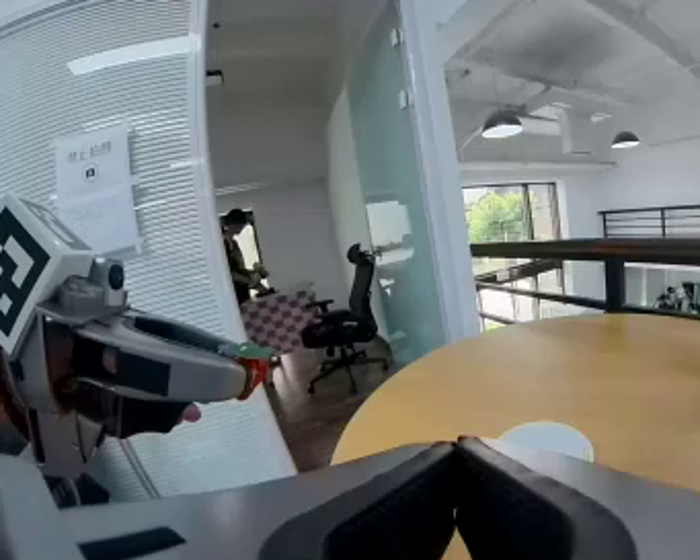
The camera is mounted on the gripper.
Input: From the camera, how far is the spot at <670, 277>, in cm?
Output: 350.9 centimeters
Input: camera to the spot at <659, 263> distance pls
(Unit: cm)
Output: 60.0 centimeters
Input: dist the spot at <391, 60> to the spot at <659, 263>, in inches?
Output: 62.9 inches
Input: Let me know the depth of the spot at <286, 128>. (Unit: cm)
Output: 405.5 centimeters
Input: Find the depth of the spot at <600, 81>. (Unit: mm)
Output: 3518 millimeters
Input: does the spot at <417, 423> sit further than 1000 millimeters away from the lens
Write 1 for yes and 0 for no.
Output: 0
